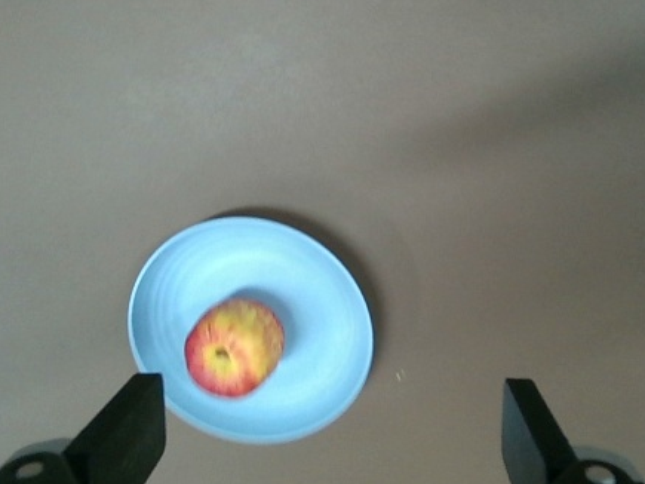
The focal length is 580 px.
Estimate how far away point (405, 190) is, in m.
0.449
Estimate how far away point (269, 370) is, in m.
0.430
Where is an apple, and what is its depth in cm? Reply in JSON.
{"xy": [236, 343], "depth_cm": 42.2}
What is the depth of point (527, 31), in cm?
41.2
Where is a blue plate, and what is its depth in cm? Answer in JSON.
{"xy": [236, 256], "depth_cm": 46.6}
